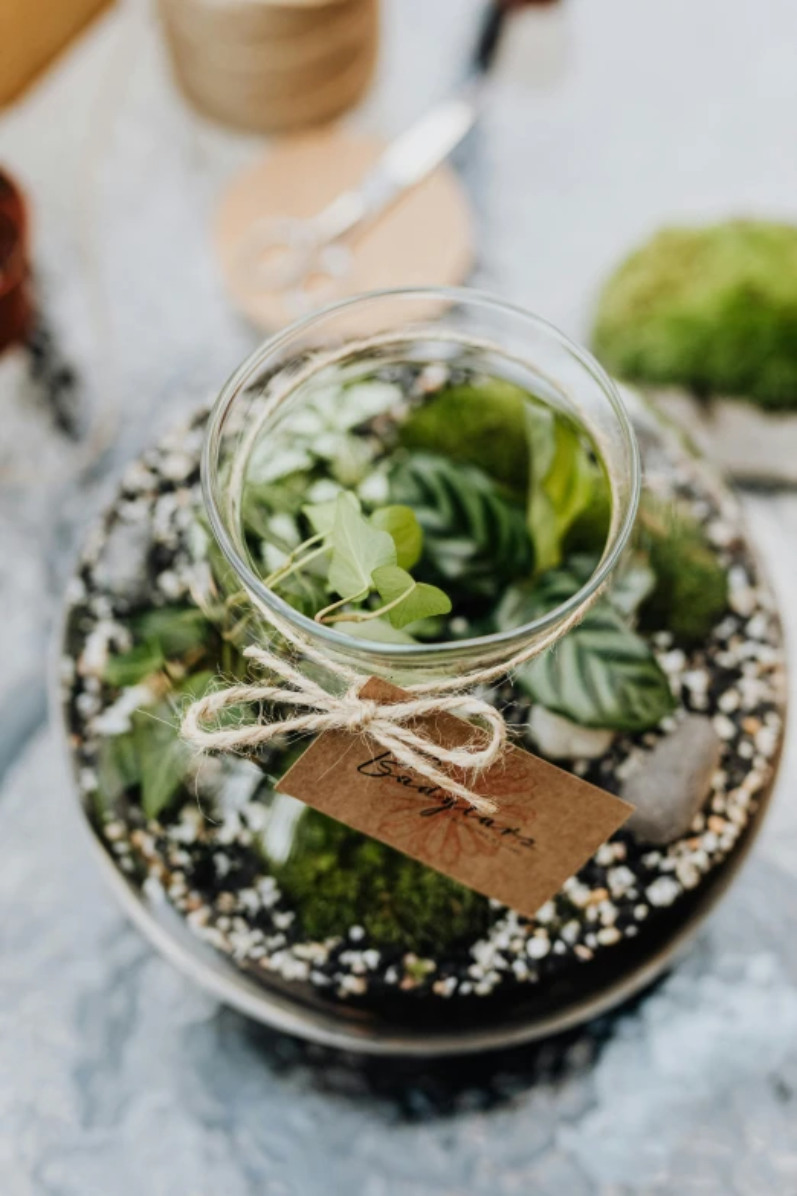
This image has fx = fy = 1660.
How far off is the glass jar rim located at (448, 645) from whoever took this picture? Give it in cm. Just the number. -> 40.2
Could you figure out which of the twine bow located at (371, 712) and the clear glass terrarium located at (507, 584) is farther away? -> clear glass terrarium
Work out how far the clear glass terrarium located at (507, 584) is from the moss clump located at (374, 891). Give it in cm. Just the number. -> 10.1
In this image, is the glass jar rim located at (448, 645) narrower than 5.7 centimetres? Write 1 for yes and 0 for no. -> 0
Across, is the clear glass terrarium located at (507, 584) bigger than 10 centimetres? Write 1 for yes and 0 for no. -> 1
